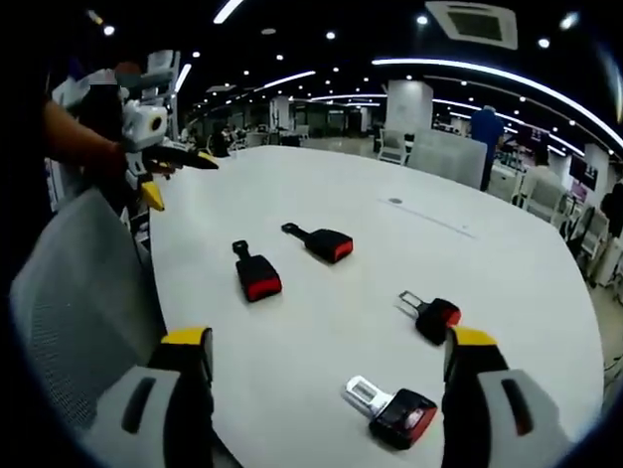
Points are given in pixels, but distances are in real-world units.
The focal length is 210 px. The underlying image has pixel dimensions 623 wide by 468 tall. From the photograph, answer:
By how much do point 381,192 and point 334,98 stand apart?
6.21 m

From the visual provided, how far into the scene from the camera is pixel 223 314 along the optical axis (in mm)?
233

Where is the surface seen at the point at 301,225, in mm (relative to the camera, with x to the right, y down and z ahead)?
(-21, -19, 438)

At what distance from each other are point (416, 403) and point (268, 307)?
0.20 meters

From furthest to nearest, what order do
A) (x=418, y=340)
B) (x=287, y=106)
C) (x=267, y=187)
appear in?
(x=287, y=106)
(x=267, y=187)
(x=418, y=340)

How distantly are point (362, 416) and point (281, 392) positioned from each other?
3.05 inches

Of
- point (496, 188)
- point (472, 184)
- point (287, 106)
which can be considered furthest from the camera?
point (287, 106)

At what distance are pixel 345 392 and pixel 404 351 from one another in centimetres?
8.2

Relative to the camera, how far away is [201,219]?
46.8 cm

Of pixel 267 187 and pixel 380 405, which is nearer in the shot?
pixel 380 405

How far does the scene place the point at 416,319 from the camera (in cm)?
20.5

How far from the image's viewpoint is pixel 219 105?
5.19m

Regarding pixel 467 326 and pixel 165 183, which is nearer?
pixel 467 326

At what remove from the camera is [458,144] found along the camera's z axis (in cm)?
84.1

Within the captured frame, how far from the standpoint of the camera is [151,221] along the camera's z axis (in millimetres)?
470

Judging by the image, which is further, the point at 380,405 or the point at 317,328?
the point at 317,328

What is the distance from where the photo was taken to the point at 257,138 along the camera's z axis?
5.25 metres

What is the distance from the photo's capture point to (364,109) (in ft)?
17.04

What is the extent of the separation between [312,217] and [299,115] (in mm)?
6213

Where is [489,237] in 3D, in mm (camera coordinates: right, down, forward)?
(460, 8, 402)

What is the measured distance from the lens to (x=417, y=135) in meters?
1.01

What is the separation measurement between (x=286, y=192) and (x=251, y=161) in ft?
2.13

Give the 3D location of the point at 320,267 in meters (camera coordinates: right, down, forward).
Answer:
(0.014, 0.051, 0.317)
